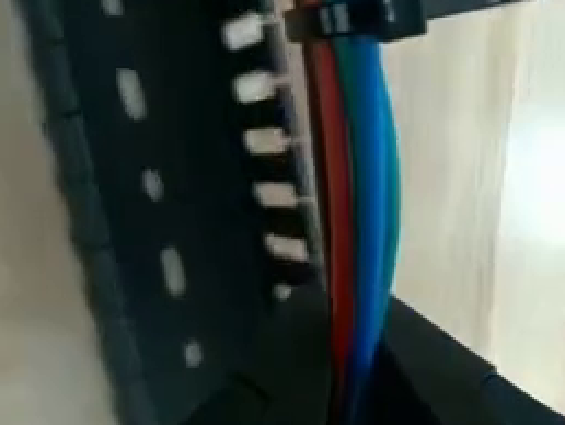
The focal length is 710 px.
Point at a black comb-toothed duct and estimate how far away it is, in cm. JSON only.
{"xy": [139, 136], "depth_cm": 18.7}
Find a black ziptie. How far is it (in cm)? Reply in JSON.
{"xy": [344, 20], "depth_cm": 7.2}
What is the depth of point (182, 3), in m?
0.189
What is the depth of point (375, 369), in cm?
8.1
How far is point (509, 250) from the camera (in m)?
0.248
